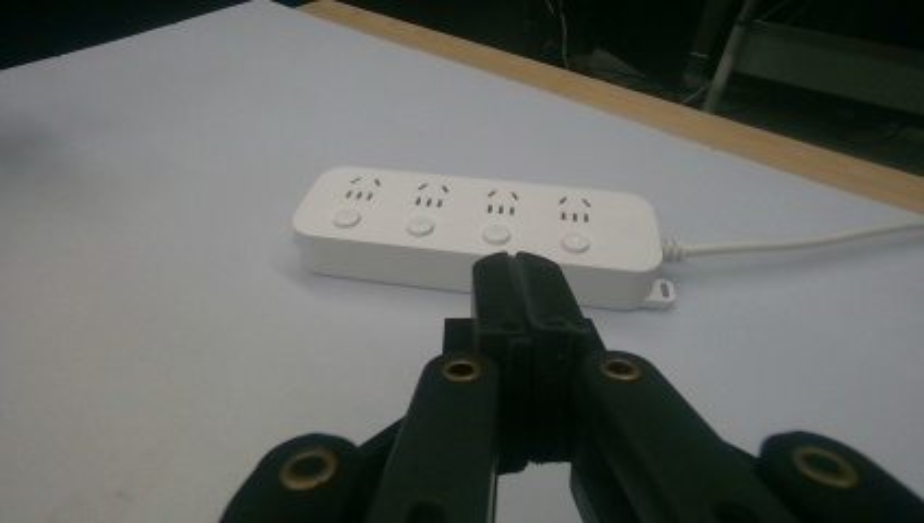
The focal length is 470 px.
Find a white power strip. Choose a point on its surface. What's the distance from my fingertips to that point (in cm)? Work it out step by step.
Where the fingertips would meet: pixel (498, 297), depth ≈ 11.2 cm
White power strip: pixel (393, 225), depth ≈ 25.8 cm
Forward = object depth - fingertip depth = 25.8 - 11.2 = 14.6 cm
Right of the fingertips ≈ -4.6 cm
Down from the fingertips ≈ -2.8 cm
Straight-line distance = sqrt(forward^2 + right^2 + down^2) = sqrt(14.6^2 + (-4.6)^2 + (-2.8)^2) = 15.6 cm
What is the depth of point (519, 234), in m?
0.26
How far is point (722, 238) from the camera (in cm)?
30.0
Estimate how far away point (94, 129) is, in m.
0.38
